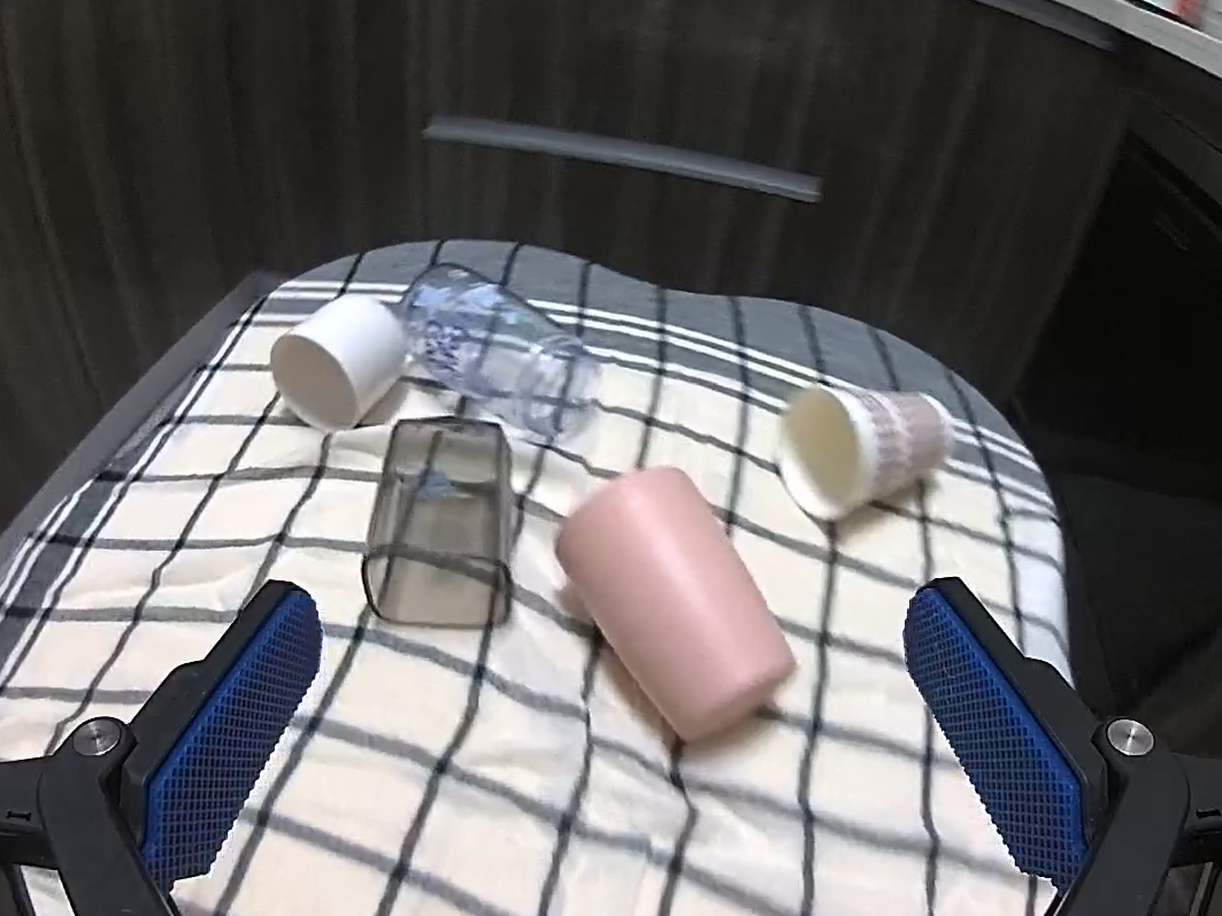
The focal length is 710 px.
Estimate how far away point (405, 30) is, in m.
0.910
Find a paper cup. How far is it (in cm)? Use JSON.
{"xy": [846, 446], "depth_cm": 36.5}
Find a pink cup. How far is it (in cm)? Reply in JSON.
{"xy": [648, 560], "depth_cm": 28.4}
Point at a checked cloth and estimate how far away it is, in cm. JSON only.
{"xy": [476, 871], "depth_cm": 22.3}
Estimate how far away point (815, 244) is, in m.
0.997
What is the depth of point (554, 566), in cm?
34.8
